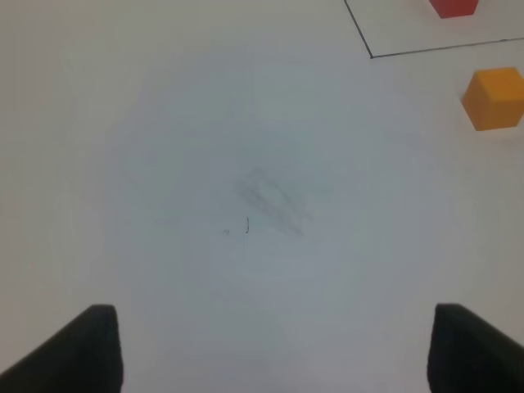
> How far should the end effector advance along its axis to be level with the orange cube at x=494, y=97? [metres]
0.339 metres.
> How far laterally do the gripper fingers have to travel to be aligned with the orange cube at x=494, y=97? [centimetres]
From here, 20.0 centimetres to the right.
